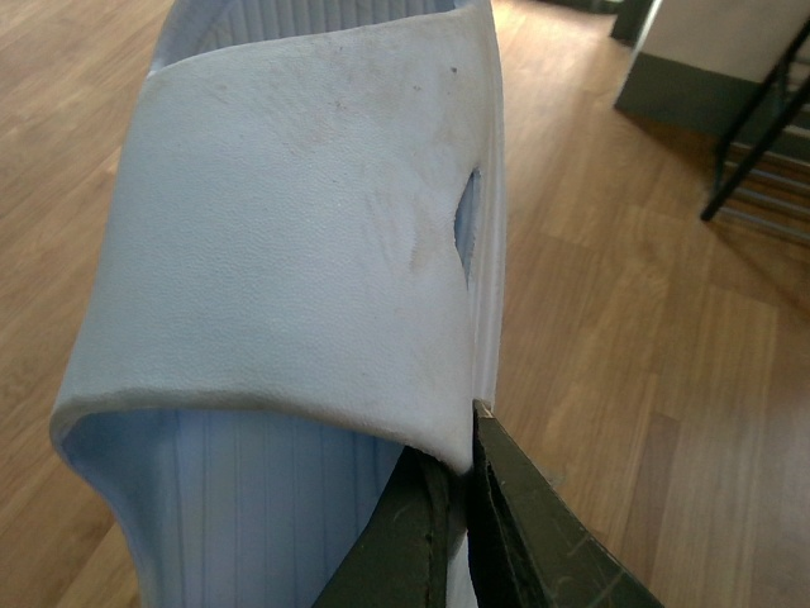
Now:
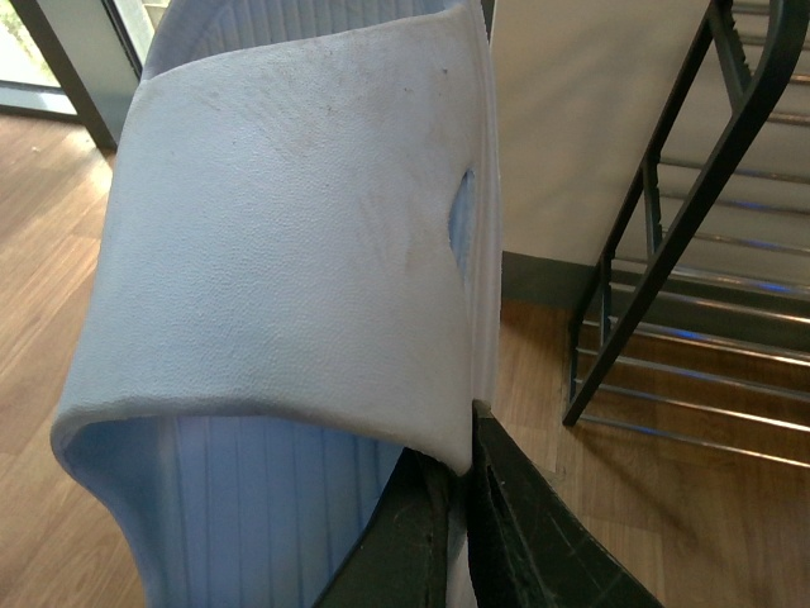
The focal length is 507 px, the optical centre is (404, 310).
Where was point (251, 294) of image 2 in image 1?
moved
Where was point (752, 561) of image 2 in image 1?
out of view
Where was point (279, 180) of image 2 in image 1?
moved
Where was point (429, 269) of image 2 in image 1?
moved
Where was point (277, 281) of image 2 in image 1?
moved
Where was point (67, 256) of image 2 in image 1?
hidden
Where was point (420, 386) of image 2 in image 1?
moved
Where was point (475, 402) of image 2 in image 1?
on the gripper
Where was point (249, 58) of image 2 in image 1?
moved
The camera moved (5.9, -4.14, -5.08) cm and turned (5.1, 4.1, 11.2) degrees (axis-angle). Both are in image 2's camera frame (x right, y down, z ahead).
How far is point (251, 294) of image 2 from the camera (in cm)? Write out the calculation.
In image 1: it moved, so can't triangulate
Depth ~ 6.8 cm
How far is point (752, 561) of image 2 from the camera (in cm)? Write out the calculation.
In image 1: out of view, so can't triangulate
Depth ~ 59.5 cm
